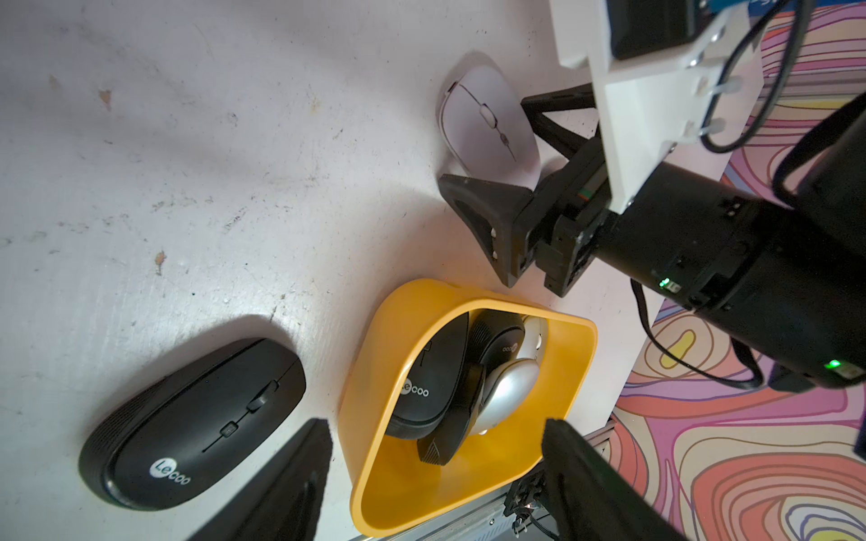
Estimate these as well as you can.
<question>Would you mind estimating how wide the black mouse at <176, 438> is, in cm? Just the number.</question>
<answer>5.8</answer>
